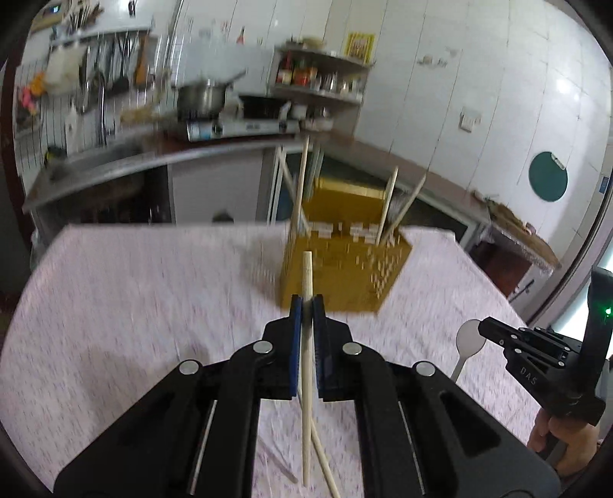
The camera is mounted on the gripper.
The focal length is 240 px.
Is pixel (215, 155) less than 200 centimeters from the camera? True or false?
true

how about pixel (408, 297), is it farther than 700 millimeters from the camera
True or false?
false

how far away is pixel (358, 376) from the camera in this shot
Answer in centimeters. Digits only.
6.6

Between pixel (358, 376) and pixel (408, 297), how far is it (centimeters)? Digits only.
37.0

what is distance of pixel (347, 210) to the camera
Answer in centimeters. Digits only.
32.7

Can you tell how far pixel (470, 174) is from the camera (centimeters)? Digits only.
130.5

